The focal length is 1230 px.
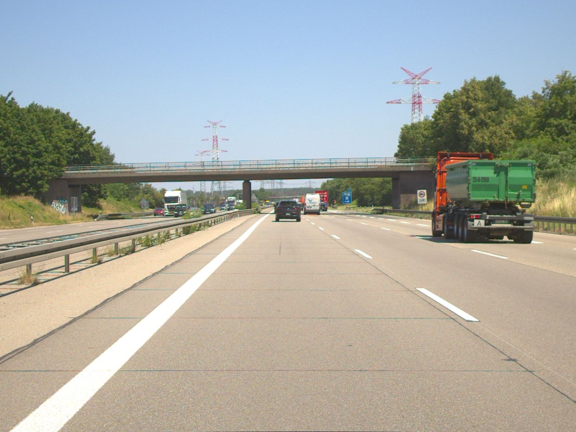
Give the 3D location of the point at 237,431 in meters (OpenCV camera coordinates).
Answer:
(-0.34, 1.42, 8.19)

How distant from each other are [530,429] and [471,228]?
40582 millimetres

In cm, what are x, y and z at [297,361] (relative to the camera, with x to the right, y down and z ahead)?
(9, 137, 1169)

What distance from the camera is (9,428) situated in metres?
8.18

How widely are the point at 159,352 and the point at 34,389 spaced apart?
2.58 metres

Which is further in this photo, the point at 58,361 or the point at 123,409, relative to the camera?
the point at 58,361

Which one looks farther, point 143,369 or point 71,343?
point 71,343

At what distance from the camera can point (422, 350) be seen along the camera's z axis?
12.7m

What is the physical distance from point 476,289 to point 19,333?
9.59 meters

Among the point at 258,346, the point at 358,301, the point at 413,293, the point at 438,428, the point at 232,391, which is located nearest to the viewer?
the point at 438,428

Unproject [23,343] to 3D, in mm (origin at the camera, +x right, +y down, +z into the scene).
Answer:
(-2790, 1343, 13045)

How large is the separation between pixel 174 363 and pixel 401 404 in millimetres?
2950

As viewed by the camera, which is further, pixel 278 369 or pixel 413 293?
pixel 413 293

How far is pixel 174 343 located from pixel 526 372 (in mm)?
3941

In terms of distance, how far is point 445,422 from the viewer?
337 inches

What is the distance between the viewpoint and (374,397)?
973 centimetres

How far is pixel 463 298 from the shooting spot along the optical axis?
19620 mm

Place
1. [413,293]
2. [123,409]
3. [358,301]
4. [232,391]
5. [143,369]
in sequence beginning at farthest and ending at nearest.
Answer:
[413,293] → [358,301] → [143,369] → [232,391] → [123,409]

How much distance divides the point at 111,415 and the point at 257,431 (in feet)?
3.78

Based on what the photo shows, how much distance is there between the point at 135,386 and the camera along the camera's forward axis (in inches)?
397

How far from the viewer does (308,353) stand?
40.5 feet

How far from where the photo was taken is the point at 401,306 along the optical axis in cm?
1781

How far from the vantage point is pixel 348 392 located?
9.88 metres
